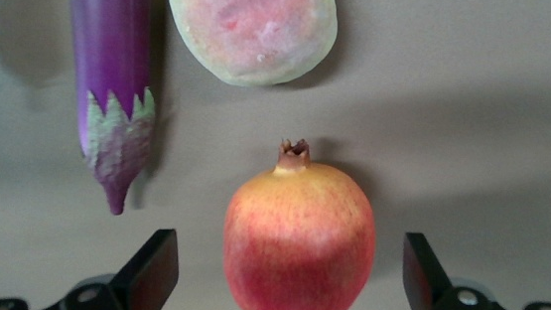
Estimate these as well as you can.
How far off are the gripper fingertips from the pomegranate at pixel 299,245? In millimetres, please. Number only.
5

